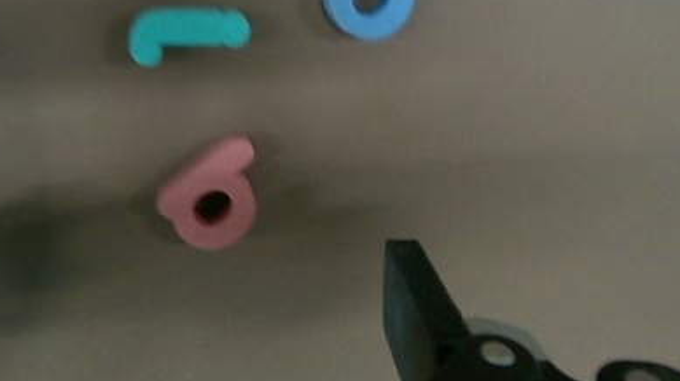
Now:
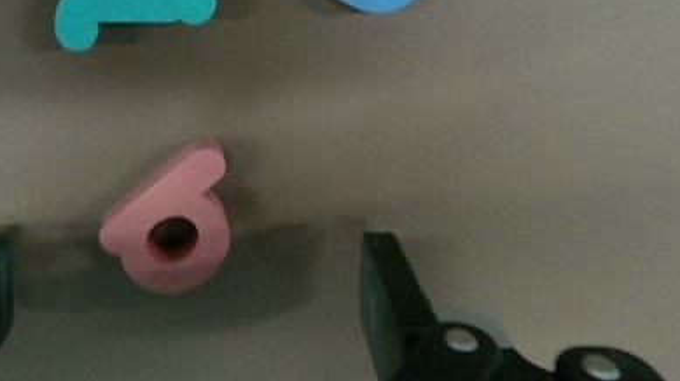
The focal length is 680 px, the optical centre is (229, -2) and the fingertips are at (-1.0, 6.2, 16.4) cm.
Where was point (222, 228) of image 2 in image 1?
[250, 200]
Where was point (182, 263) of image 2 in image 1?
[219, 226]
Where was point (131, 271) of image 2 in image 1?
[181, 232]
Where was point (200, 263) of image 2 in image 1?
[233, 226]
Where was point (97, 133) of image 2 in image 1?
[156, 125]
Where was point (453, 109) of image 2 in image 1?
[428, 113]
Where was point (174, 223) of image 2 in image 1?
[214, 195]
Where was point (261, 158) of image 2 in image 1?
[281, 145]
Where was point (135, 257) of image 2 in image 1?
[184, 221]
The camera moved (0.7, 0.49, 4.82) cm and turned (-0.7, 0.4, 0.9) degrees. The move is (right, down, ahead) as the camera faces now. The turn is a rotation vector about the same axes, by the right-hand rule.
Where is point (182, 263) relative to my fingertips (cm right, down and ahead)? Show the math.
In image 1: (219, 226)
Lens distortion: small
With the camera's turn undone = (219, 226) rotated by (0.7, -0.4, -0.9) degrees = (218, 217)
Parallax in y = 217 - 263 = -46 px
Pixels from centre = 217 - (-2) = 219 px
Depth = (focal length * move down - pixels from centre * move ahead) / parallax = (680 * 0.49 - 219 * 4.82) / (-46) = (333.2 - 1055.58) / (-46) = -722.38 / (-46) = 15.7 cm
Right of the camera = (x - centre x) * depth / focal length = (182 - 229) * 15.7 / 680 = -1.1 cm
Down from the camera = (y - centre y) * depth / focal length = (263 - (-2)) * 15.7 / 680 = 6.1 cm
From the fingertips = (right, down, depth) - fingertips = (-1.1, 6.1, 15.7) - (-1.0, 6.2, 16.4) = (-0.1, -0.1, -0.7) cm
Between the fingers? yes
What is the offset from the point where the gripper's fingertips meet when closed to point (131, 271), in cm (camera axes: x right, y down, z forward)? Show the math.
In image 1: (181, 232)
Lens distortion: small
With the camera's turn undone = (181, 232) rotated by (0.7, -0.4, -0.9) degrees = (180, 224)
Parallax in x = 180 - 131 = 49 px
Pixels from centre = 180 - 229 = -49 px
Depth = (focal length * move right - pixels from centre * move ahead) / parallax = (680 * 0.7 - (-49) * 4.82) / 49 = (476 - (-236.18)) / 49 = 712.18 / 49 = 14.5 cm
Right of the camera = (x - centre x) * depth / focal length = (131 - 229) * 14.5 / 680 = -2.1 cm
Down from the camera = (y - centre y) * depth / focal length = (271 - (-2)) * 14.5 / 680 = 5.8 cm
From the fingertips = (right, down, depth) - fingertips = (-2.1, 5.8, 14.5) - (-1.0, 6.2, 16.4) = (-1.1, -0.4, -1.9) cm
Between the fingers? yes
